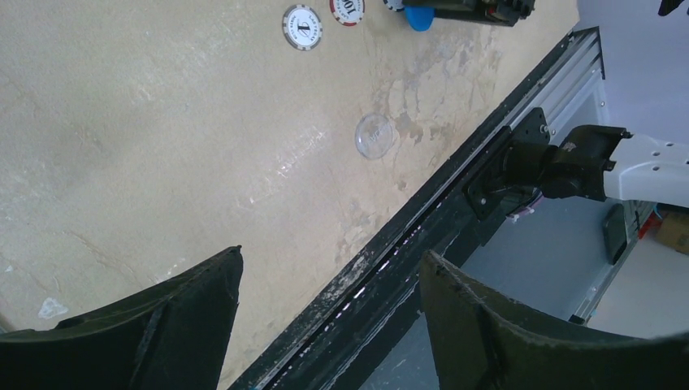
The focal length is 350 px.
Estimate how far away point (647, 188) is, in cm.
37.1
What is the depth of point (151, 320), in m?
0.08
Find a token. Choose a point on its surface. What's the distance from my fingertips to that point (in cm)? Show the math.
Where the fingertips would meet: pixel (331, 255), depth ≈ 14.8 cm
Token: pixel (302, 28), depth ≈ 32.6 cm
Ahead = object depth - fingertip depth = 32.6 - 14.8 = 17.8 cm
Right of the fingertips ≈ -3.6 cm
Down from the fingertips ≈ -18.4 cm
Distance = √(ahead² + right² + down²) = √(17.8² + (-3.6)² + (-18.4)²) = 25.9 cm
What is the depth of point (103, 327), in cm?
6.8
